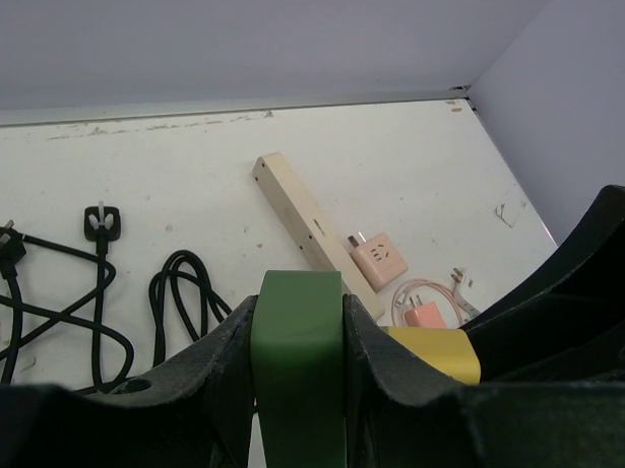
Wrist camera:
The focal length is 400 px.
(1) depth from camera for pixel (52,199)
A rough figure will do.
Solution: 0.43 m
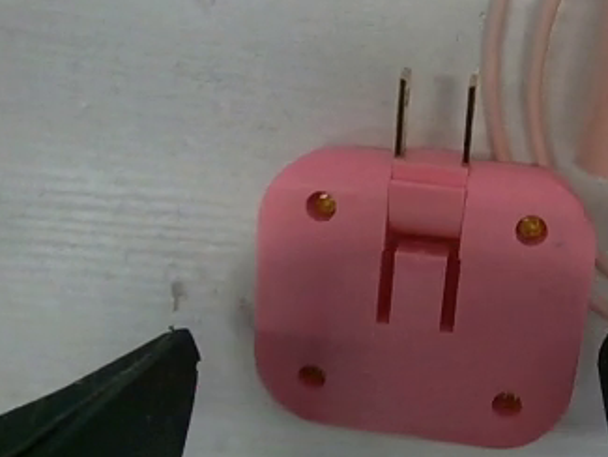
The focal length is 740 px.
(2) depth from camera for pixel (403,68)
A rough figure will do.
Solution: 0.15 m
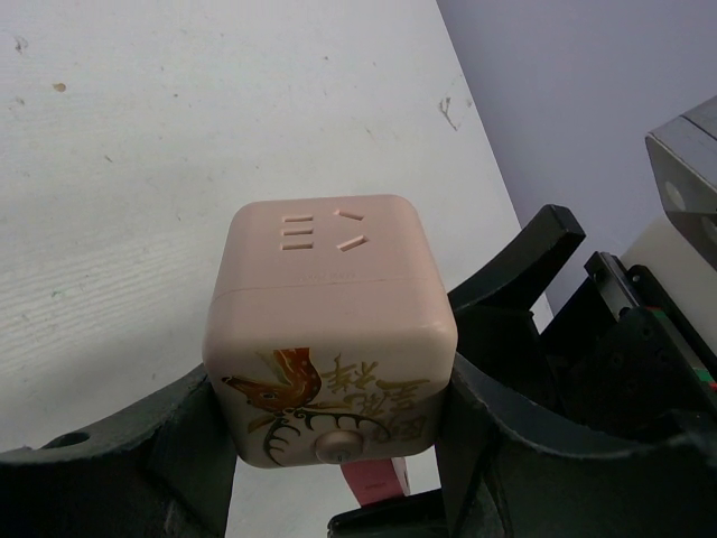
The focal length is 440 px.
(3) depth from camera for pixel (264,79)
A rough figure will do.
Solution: 0.37 m
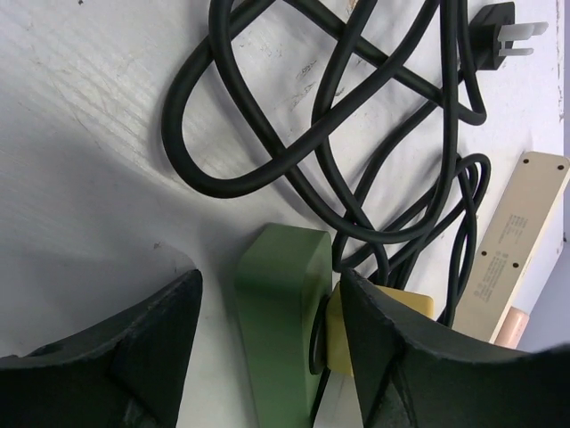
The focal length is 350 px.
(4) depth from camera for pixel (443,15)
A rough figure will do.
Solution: 0.15 m
